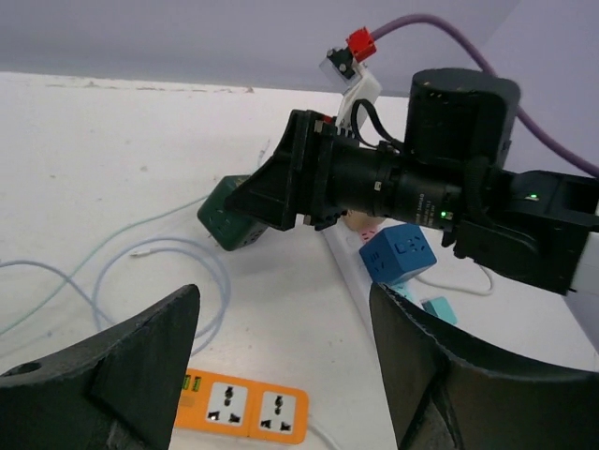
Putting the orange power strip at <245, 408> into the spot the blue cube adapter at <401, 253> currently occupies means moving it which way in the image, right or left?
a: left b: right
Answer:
b
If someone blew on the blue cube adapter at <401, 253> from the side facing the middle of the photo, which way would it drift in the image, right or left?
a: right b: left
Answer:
a
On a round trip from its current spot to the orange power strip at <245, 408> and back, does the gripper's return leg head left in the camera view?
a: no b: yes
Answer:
a
